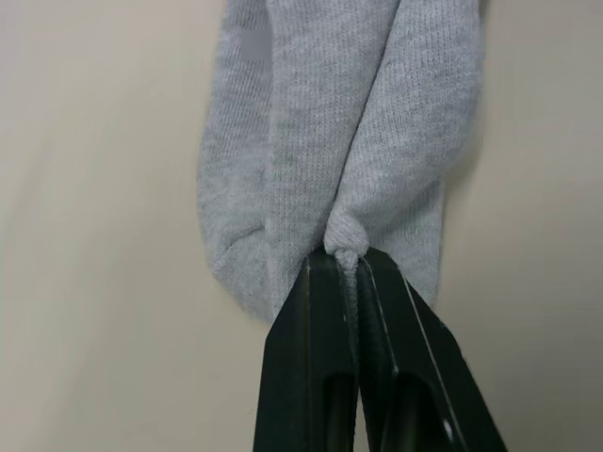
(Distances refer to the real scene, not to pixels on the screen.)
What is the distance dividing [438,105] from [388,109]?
1.1 cm

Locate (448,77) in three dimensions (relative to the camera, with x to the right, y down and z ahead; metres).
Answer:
(0.032, -0.032, 0.081)

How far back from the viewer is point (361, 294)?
2.94 inches

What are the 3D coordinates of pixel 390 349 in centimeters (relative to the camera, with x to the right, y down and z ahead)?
(1.5, 2.0, 6.0)

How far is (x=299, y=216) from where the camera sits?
89 mm

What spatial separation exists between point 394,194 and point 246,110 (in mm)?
50

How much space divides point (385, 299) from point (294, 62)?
5.7 cm

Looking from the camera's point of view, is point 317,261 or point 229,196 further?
point 229,196

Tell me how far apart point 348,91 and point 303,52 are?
1.4 cm

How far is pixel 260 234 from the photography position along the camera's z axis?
10.3cm

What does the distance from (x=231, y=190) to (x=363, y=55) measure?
51 mm

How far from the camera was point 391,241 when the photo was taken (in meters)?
0.09

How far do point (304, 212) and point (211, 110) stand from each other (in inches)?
1.88

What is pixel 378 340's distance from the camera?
0.06m

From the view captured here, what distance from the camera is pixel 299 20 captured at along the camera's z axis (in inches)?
3.37

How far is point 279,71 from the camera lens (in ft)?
0.29

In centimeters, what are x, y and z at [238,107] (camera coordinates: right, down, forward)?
(-1.8, -3.4, 10.8)

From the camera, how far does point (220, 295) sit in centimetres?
11.7

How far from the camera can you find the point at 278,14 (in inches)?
3.46
